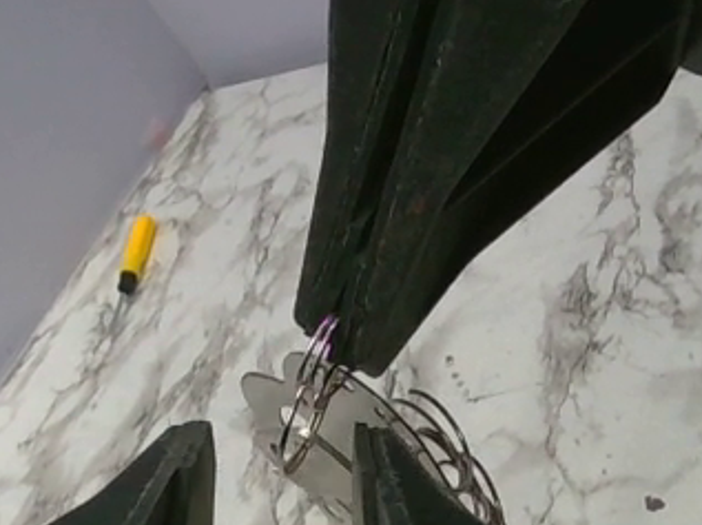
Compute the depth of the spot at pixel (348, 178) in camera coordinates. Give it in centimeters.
Around 14 centimeters.
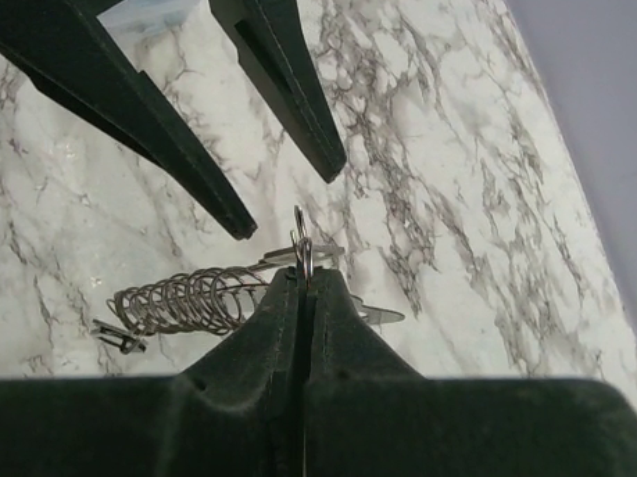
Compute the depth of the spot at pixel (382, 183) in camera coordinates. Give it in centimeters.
Around 53 centimeters.
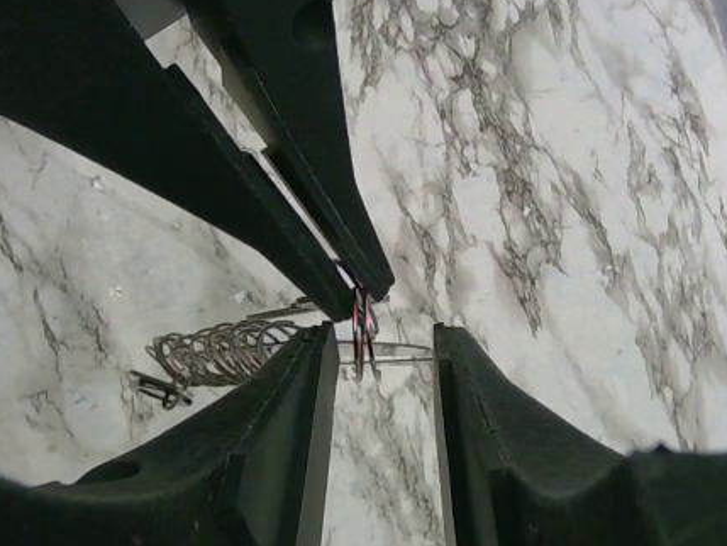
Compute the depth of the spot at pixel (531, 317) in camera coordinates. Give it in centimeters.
Around 47 centimeters.
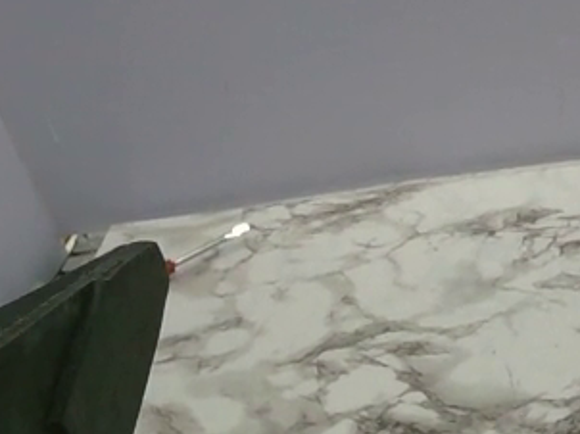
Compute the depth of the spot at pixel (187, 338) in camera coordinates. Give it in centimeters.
Around 62 centimeters.
